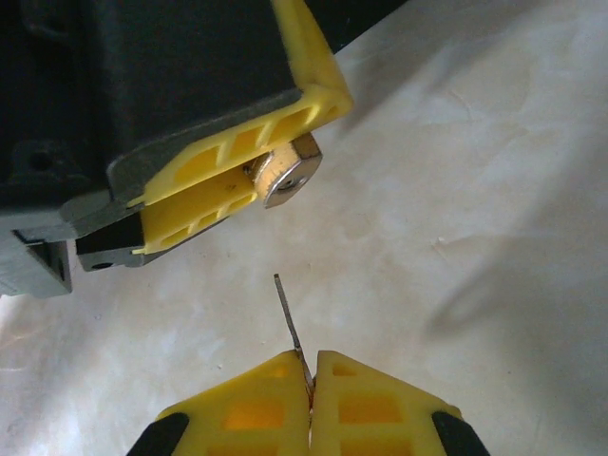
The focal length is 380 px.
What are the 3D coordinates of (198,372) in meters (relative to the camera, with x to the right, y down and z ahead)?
(-0.042, 0.056, 0.147)

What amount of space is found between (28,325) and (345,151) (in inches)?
10.45

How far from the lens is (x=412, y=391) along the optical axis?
71 mm

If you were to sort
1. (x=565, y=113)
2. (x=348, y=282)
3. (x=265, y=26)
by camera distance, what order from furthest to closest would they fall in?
(x=348, y=282) > (x=565, y=113) > (x=265, y=26)

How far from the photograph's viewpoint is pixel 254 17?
0.069 meters

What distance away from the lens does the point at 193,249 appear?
0.568ft

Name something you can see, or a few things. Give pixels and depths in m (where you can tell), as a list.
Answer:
- key [287,318]
- padlock [287,174]: 0.096 m

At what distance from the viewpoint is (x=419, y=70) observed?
12.6 cm

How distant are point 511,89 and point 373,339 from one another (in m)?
0.081

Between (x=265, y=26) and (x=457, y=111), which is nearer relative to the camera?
(x=265, y=26)

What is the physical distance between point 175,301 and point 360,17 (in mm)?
142

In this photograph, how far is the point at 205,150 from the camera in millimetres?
72

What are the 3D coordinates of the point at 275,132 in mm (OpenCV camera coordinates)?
(-6, -22, 83)

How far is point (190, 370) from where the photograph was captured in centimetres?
15.0

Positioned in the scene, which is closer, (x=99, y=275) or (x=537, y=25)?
(x=537, y=25)

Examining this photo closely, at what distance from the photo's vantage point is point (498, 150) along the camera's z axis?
0.102 meters

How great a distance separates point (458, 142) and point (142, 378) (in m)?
0.161

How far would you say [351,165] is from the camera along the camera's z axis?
13.1cm
